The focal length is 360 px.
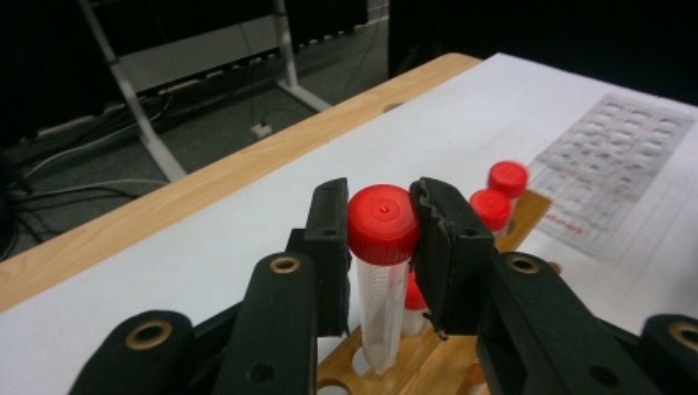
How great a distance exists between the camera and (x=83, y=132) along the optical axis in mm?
1719

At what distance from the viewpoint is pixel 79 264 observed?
35.6 cm

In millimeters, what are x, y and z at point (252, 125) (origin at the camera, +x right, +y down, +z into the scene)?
(-457, -343, 1696)

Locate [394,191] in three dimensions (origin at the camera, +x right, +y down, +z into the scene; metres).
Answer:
(0.012, -0.002, 0.095)

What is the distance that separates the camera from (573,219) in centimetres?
31.4

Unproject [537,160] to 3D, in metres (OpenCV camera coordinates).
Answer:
(0.160, -0.032, 0.303)

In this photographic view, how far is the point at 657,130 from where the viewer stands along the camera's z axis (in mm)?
329

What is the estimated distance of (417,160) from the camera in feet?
1.400

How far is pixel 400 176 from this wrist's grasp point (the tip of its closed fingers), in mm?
297

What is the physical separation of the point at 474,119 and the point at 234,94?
173.7 cm

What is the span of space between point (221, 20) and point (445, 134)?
5.904 ft

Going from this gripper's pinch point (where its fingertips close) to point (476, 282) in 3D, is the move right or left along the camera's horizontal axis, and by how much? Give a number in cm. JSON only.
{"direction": "right", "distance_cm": 1.7}

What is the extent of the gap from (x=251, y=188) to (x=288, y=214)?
65mm

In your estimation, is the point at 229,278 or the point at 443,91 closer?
the point at 229,278

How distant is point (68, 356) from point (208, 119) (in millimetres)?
1674

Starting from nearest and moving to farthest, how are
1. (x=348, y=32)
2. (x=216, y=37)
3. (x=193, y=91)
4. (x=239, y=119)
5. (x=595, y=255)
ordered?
(x=595, y=255) → (x=216, y=37) → (x=239, y=119) → (x=193, y=91) → (x=348, y=32)

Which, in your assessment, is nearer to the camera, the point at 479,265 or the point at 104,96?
the point at 479,265

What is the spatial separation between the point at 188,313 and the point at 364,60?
84.42 inches

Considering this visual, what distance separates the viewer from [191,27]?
5.799ft

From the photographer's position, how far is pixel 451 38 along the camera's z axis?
1430mm

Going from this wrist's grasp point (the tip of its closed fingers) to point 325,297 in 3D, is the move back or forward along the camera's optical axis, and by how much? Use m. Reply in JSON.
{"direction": "back", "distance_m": 0.036}

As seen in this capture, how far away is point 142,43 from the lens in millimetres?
1672

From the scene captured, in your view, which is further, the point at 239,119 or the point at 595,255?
the point at 239,119

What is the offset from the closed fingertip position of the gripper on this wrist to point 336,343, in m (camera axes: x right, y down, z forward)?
(-0.019, 0.100, 0.151)

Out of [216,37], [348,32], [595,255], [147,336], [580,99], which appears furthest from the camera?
[348,32]

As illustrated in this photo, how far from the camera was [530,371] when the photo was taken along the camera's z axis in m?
0.053

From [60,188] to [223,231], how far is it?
1498 millimetres
